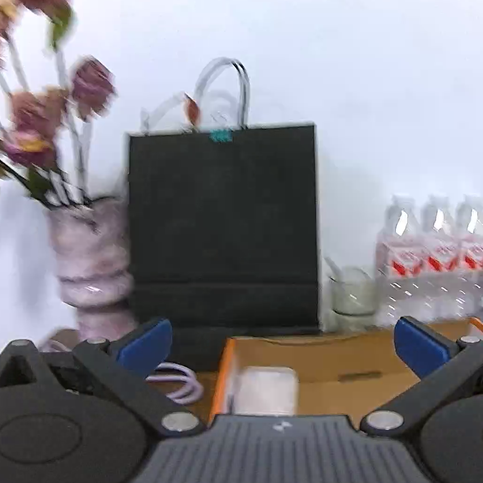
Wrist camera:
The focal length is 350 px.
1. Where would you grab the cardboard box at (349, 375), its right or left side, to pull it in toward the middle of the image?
left
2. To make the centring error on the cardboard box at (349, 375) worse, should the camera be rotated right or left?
left
